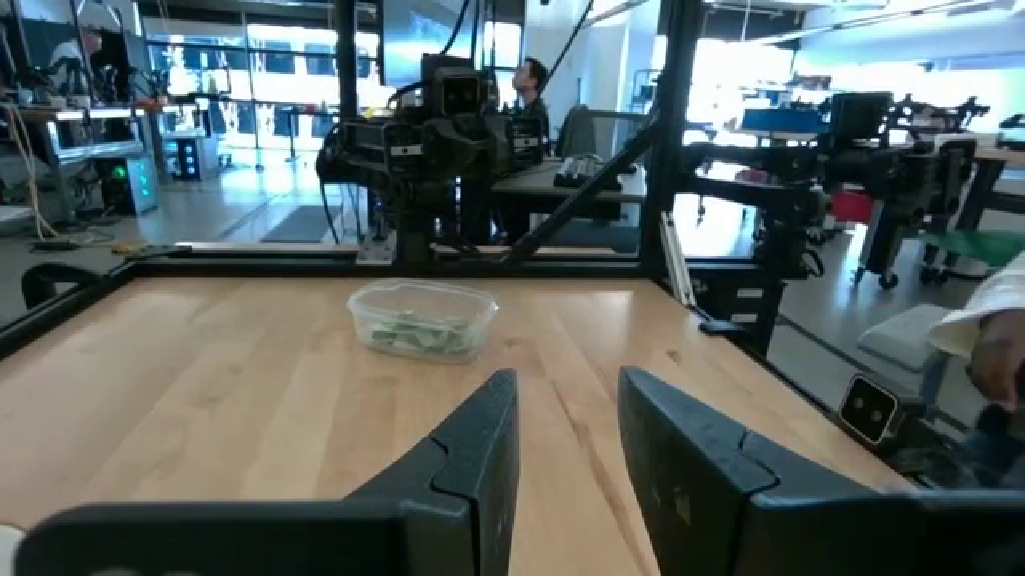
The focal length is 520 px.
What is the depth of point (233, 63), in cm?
443.2
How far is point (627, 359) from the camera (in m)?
0.54
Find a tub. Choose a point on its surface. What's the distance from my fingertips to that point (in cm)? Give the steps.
Where the fingertips would meet: pixel (564, 384), depth ≈ 11.0 cm
Tub: pixel (423, 320), depth ≈ 51.0 cm
Forward = object depth − fingertip depth = 51.0 − 11.0 = 40.0 cm
Right of the fingertips ≈ -10.1 cm
Down from the fingertips ≈ 0.7 cm
Total distance = √(forward² + right² + down²) = √(40.0² + (-10.1)² + 0.7²) = 41.3 cm
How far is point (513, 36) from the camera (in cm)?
424.1
